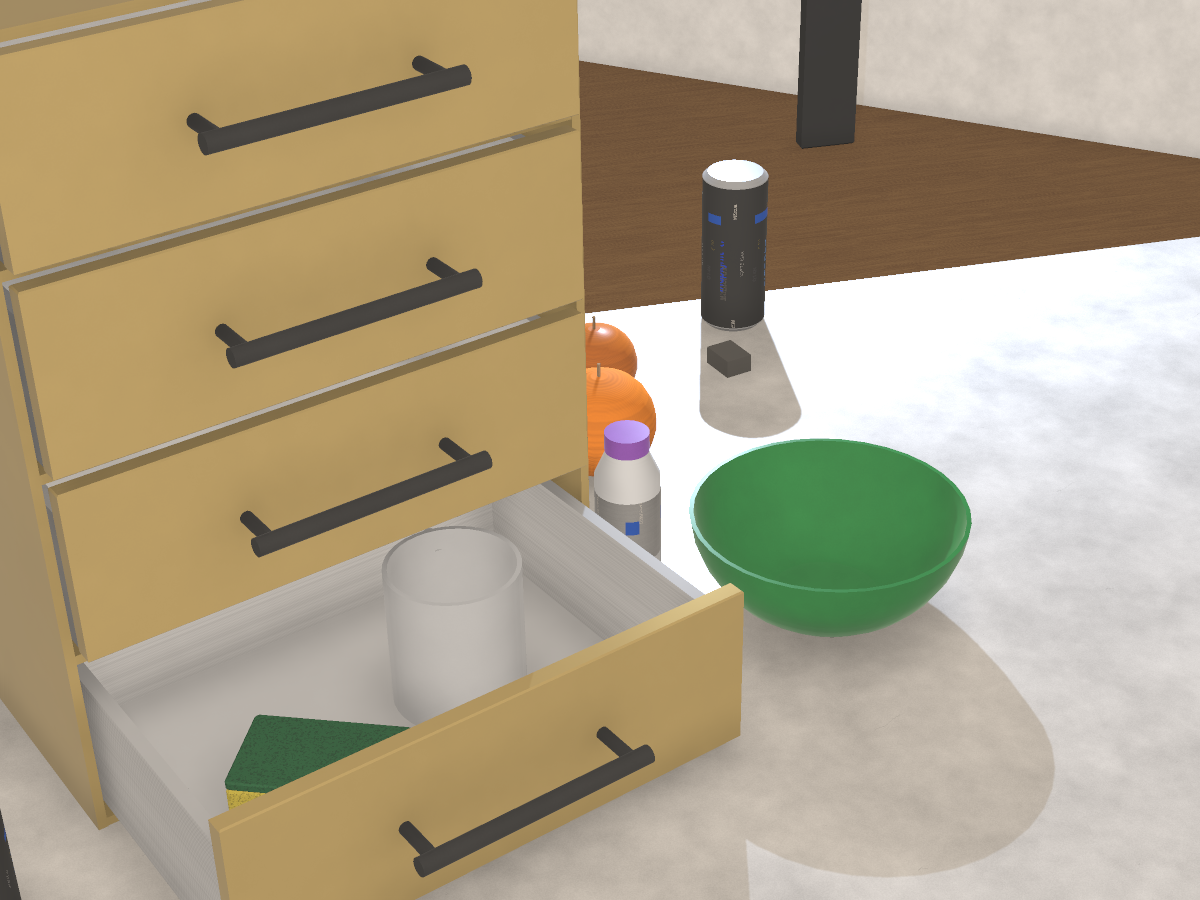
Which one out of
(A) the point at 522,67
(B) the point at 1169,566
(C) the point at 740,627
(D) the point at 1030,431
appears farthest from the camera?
(D) the point at 1030,431

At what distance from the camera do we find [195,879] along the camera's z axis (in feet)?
3.344

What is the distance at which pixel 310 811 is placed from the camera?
97.9 cm

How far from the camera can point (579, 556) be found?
48.72 inches

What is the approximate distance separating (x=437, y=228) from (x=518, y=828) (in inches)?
12.80

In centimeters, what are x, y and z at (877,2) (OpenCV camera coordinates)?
(58.0, -93.5, 408.2)

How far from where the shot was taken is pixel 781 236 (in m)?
3.653

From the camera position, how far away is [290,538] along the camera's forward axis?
1050 millimetres

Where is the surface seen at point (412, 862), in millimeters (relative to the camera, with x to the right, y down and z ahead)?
(-100, 219, 1040)

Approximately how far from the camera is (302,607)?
1.253m

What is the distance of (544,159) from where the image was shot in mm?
1091

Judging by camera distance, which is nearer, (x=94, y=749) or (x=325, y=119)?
(x=325, y=119)

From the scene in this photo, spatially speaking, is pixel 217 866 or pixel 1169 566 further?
pixel 1169 566

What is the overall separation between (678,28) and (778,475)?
10.266ft

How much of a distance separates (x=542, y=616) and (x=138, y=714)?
0.262 m

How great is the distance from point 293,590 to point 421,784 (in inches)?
10.25

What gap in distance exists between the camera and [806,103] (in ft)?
12.976

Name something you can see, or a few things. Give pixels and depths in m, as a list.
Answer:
- can [734, 244]: 1.576 m
- block [729, 358]: 1.552 m
